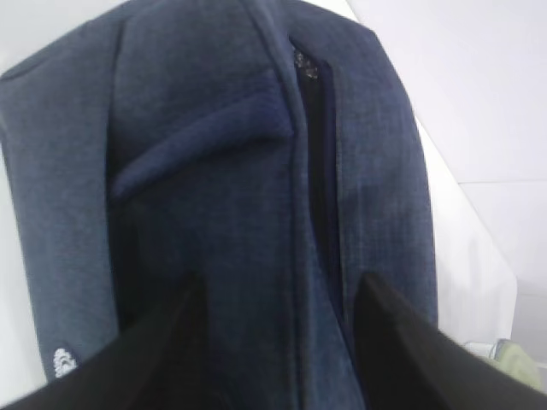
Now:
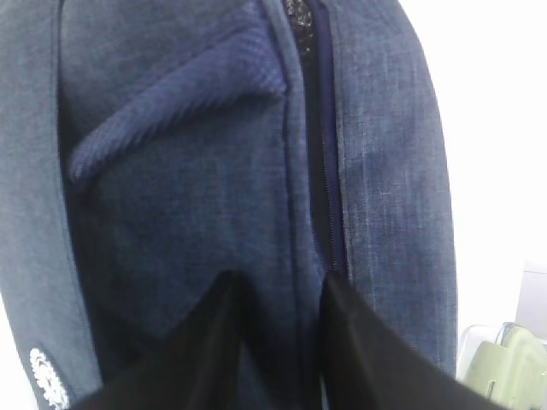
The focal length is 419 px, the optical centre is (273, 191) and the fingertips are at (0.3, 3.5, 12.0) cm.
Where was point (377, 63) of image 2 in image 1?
[371, 112]
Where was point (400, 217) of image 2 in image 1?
[388, 242]
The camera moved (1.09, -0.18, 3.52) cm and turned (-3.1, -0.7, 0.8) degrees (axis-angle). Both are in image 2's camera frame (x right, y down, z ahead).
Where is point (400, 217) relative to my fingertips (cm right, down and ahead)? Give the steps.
In image 1: (388, 242)
Lens distortion: small
Without the rotation = (388, 242) rotated by (3.1, 0.7, -0.8) degrees = (393, 218)
Parallax in x = 393 - 400 = -7 px, too small to triangulate
Depth: about 11.6 cm
Right of the camera = (x - centre x) * depth / focal length = (400 - 273) * 11.6 / 419 = 3.5 cm
Down from the camera = (y - centre y) * depth / focal length = (217 - 191) * 11.6 / 419 = 0.7 cm
From the fingertips = (right, down, depth) - fingertips = (3.5, 0.7, 11.6) - (0.3, 3.5, 12.0) = (3.2, -2.8, -0.4) cm
Is that point where the fingertips would close? no
